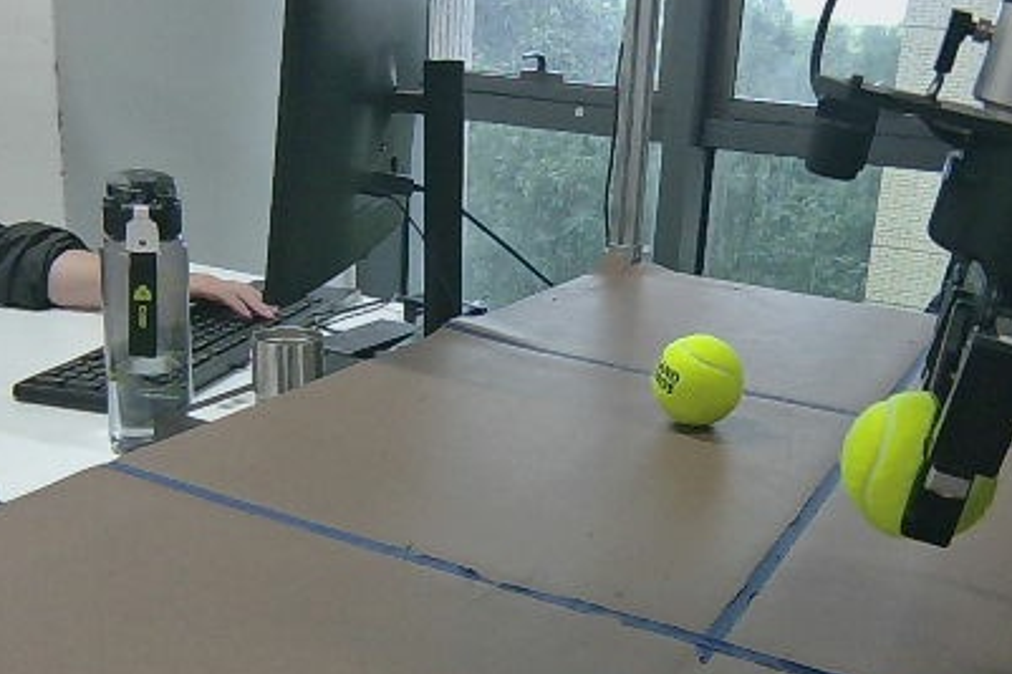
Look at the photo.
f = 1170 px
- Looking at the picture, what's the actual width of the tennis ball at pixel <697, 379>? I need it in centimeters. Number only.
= 6.7
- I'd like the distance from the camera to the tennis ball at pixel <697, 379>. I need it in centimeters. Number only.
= 84.9
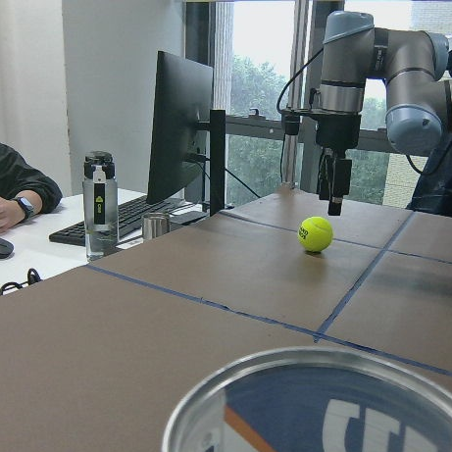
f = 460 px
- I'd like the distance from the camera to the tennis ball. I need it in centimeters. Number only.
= 85.1
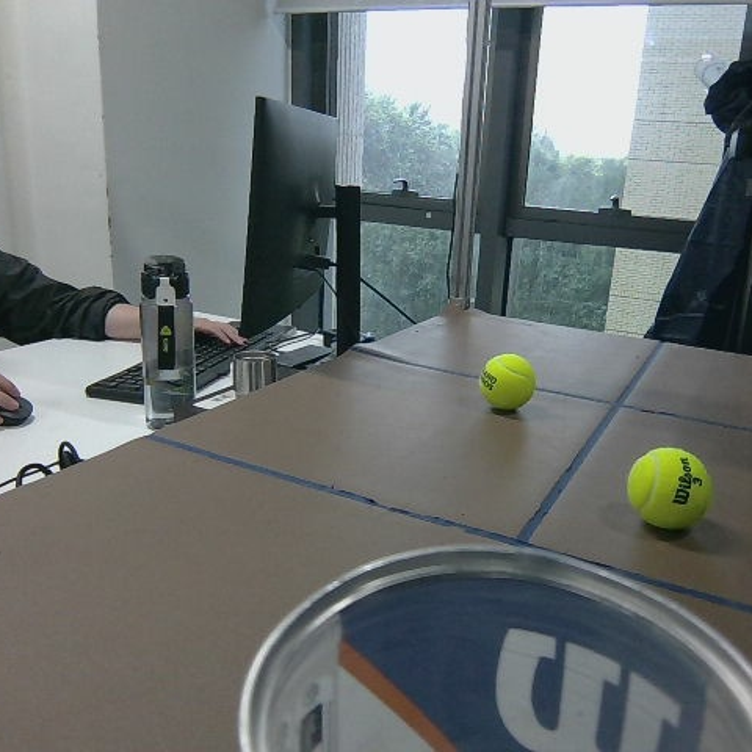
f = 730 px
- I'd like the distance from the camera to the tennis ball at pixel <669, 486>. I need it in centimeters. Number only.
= 59.3
